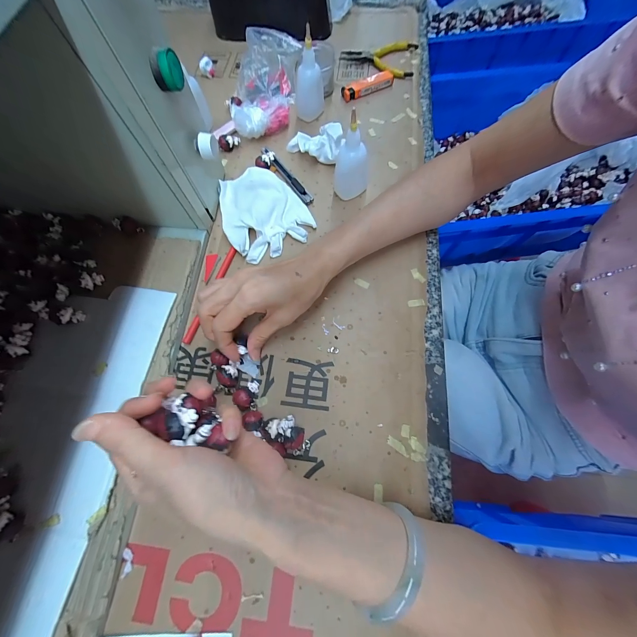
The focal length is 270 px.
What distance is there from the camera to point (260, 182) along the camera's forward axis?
1.174 feet

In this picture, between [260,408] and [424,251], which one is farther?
[424,251]

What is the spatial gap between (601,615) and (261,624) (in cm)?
23.3

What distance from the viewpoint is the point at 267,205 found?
0.351 meters

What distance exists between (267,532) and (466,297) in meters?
0.416

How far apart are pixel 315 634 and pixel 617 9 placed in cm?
154.9

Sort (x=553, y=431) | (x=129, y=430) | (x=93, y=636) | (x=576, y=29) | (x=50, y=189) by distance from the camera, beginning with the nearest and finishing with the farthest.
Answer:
(x=129, y=430)
(x=93, y=636)
(x=50, y=189)
(x=553, y=431)
(x=576, y=29)

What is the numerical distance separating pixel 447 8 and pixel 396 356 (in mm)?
1220

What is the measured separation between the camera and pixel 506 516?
42.1 centimetres

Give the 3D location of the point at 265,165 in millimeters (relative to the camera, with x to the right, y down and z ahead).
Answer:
(-71, -207, 369)

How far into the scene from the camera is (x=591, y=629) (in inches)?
6.55

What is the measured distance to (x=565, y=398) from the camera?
0.312 m

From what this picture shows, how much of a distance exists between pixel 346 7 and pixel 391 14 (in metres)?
0.085

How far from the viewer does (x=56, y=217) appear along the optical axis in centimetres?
32.8

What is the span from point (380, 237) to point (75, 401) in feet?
1.130

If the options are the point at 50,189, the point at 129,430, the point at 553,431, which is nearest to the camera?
the point at 129,430

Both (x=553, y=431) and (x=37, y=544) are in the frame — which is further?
(x=553, y=431)

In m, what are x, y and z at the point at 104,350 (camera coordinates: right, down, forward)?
(-0.218, 0.032, 0.279)

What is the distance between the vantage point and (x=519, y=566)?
199mm

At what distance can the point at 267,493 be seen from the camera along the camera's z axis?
0.159m

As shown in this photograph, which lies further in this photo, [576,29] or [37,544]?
[576,29]

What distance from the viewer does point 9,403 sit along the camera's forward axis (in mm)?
265

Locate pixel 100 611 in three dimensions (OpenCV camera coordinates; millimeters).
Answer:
(-170, 229, 214)
